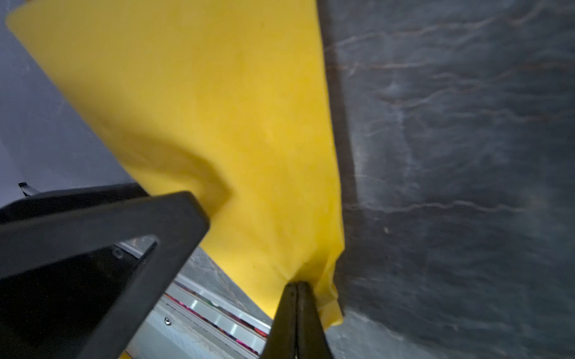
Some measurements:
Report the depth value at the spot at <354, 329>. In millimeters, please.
100 millimeters
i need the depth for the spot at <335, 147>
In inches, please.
2.8 inches
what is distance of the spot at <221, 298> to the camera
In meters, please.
0.163 meters
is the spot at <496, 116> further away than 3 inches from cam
no
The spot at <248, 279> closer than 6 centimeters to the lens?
no
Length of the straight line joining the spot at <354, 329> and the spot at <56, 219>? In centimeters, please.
11.8 centimeters
